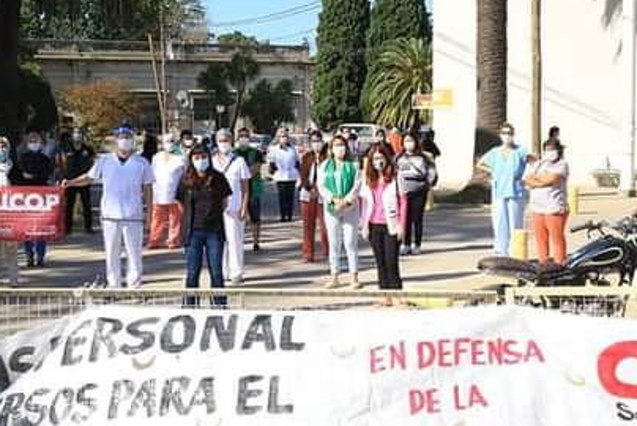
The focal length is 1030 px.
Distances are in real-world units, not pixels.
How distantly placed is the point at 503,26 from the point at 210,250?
1635 cm

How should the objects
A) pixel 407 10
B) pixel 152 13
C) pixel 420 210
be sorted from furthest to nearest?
1. pixel 407 10
2. pixel 152 13
3. pixel 420 210

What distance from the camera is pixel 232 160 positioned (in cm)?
1227

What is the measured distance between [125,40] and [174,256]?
220ft

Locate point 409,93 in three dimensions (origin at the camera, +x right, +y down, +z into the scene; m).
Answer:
(4.37, -5.74, 49.63)

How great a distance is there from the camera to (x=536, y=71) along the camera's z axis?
26.2 metres

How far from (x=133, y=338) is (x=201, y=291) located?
2.06ft

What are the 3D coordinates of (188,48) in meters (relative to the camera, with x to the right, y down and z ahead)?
(-9.62, -12.20, 76.67)

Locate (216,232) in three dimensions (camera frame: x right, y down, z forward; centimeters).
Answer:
(-103, 20, 1046)

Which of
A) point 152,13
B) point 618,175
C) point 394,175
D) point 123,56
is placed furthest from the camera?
point 123,56

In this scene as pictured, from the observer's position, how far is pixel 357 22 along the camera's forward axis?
208 ft

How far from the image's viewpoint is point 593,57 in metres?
33.0

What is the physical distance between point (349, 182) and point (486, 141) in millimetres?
13628

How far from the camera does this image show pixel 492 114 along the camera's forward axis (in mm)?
24769

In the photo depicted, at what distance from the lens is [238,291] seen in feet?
17.9

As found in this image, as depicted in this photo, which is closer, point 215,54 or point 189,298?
point 189,298

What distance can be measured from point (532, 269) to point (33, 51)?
52.6 m

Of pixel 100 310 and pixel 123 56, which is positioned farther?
pixel 123 56

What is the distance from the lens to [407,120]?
5002 cm

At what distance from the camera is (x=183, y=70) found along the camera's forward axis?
7632 centimetres

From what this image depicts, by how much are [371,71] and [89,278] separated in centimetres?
4519

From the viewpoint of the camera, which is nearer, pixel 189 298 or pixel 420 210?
pixel 189 298

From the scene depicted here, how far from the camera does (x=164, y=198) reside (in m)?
13.1
